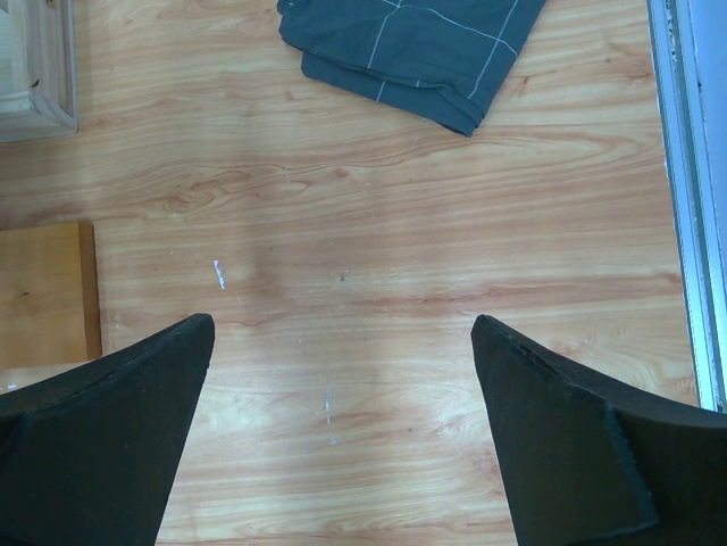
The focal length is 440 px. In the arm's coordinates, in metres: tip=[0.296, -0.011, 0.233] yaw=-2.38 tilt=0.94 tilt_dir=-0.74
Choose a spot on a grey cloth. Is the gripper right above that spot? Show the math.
Grey cloth: at (435, 59)
Spot straight below the gripper: (378, 313)
Error right in the image ≈ 0.047 m
Error up in the image ≈ 0.196 m
Image right, in the arm's axes = (cos(yaw), sin(yaw)) = (cos(-2.38), sin(-2.38)) = (-0.724, -0.690)
Image up, in the arm's axes = (-sin(yaw), cos(yaw)) = (0.690, -0.724)
Move = error right * image right + error up * image up = 0.047 * (-0.724, -0.690) + 0.196 * (0.690, -0.724) = (0.101, -0.174) m
Goal = tip + move = (0.296, -0.011) + (0.101, -0.174) = (0.397, -0.185) m
Distance to move = sqrt(0.101^2 + (-0.174)^2) = 0.201 m
Lined up (within 0.02 m)? 0.201 >= 0.02, so no
